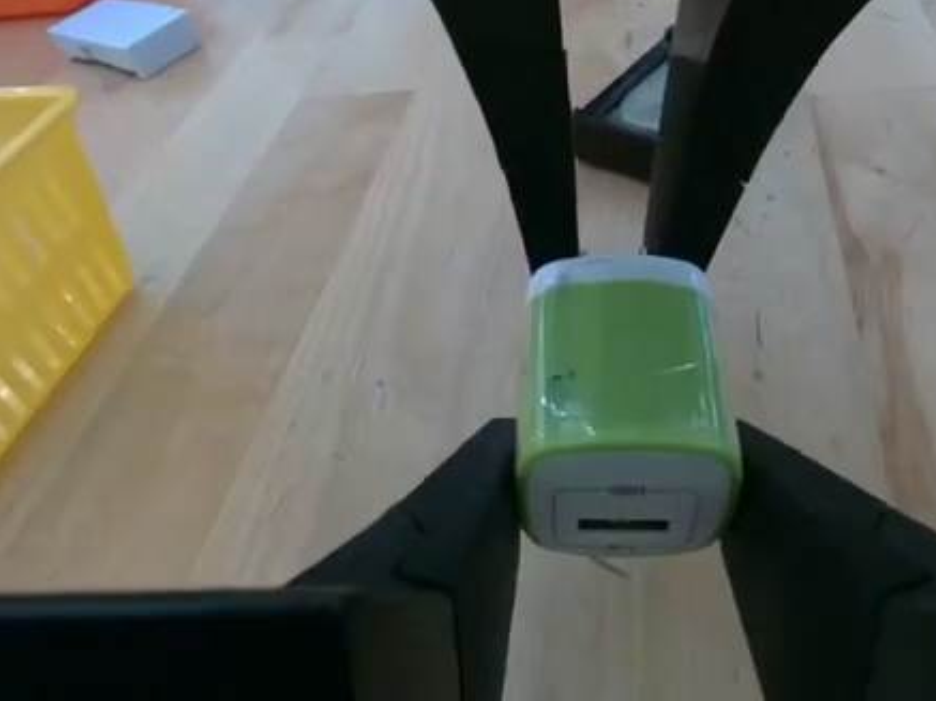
How far should the jaws open to grab the small green charger plug at (628,389)?
Answer:
To fit around the small green charger plug at (628,389), the fingers should spread 1.0 inches.
What is the longest dimension of the small green charger plug at (628,389)?
Answer:
The true length of the small green charger plug at (628,389), not its pixel size, is 1.6 inches.
